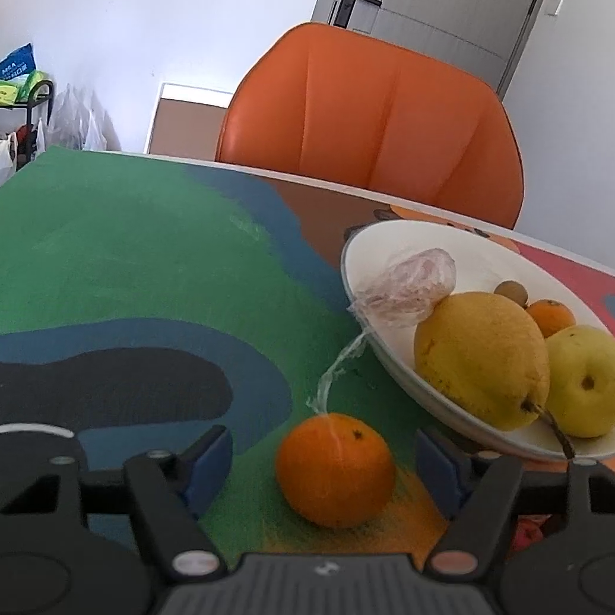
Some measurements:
In the real world, how wide is the small orange at pixel <335, 471> in cm?
roughly 4.0 cm
Length of the straight line joining the small orange at pixel <335, 471> and the white bowl at pixel <378, 245> in cm?
roughly 16.2 cm
which of the small orange at pixel <335, 471> and the white bowl does the camera see from farther away
the white bowl
